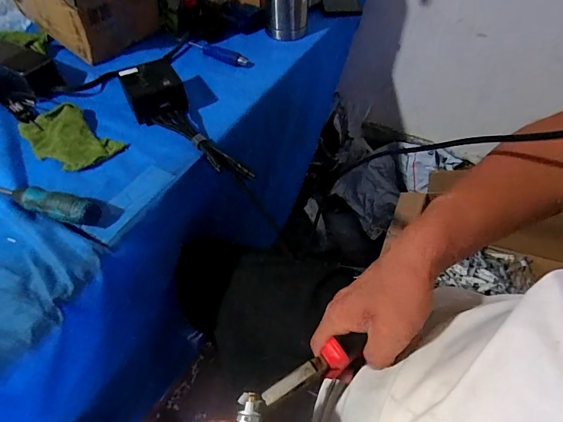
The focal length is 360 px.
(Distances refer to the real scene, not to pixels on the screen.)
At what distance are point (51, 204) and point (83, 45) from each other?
13.16 inches

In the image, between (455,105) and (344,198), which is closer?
(455,105)

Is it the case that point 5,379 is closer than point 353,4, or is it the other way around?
point 5,379

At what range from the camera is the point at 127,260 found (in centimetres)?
40.2

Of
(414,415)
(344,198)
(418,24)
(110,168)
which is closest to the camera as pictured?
(414,415)

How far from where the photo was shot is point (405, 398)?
0.257 m

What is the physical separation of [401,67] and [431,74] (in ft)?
0.229

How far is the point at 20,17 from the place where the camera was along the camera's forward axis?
669 millimetres

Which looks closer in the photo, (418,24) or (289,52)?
(289,52)

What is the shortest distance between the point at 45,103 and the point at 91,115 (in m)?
0.083

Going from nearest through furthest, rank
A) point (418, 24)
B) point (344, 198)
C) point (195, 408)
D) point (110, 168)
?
point (110, 168) < point (418, 24) < point (195, 408) < point (344, 198)

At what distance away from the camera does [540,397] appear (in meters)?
0.202

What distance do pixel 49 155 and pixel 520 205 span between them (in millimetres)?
531

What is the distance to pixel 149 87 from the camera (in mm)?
474

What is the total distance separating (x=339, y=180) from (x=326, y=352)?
775mm

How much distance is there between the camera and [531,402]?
0.203 meters

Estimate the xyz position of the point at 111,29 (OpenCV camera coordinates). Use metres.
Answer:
(-0.277, -0.296, 0.583)

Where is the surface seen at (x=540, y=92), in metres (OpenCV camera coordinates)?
(0.561, -0.257, 0.772)

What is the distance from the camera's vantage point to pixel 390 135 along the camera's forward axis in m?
1.013

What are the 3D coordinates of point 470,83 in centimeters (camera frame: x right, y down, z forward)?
(42.9, -29.1, 81.1)

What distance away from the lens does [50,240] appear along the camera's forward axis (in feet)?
1.211

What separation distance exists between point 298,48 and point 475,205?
1.571 feet

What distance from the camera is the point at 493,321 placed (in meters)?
0.283
